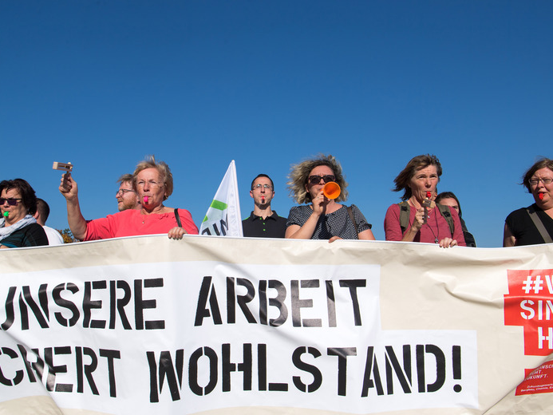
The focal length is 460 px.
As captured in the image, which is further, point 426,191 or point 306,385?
point 426,191

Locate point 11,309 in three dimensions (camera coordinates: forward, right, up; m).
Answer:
(3.45, -1.99, -0.77)

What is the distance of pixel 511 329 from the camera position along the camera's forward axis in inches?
132

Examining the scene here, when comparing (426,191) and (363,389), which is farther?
(426,191)

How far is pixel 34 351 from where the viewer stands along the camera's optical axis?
338 cm

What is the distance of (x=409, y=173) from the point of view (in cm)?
430

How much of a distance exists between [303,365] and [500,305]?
1.51 m

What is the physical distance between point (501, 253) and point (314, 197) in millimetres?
1572

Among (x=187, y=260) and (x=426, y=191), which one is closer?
(x=187, y=260)

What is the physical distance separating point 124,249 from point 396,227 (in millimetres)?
2272

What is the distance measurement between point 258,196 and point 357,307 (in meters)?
2.90

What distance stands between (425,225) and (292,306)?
4.88 feet

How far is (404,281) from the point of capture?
11.2ft

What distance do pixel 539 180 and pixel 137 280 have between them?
3586 millimetres

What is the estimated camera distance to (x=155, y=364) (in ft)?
10.5

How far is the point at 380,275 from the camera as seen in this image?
11.2 ft

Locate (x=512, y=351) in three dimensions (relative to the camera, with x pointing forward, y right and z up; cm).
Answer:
(332, 170, -103)

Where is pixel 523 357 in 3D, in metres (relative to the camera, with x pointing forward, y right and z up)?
(3.31, 1.76, -1.08)

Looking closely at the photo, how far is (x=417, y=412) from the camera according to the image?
322cm

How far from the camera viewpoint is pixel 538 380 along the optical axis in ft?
10.7

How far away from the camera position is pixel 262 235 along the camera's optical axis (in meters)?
5.62
